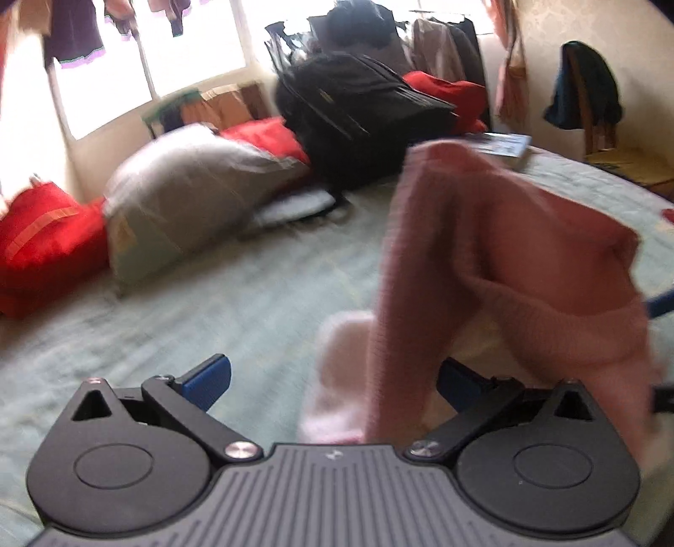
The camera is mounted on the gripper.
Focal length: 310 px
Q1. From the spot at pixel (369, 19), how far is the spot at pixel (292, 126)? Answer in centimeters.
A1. Roughly 131cm in a straight line.

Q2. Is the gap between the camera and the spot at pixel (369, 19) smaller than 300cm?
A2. yes

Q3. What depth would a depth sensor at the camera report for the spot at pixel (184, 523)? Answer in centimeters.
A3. Approximately 4cm.

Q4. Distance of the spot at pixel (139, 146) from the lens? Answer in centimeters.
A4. Around 186cm.

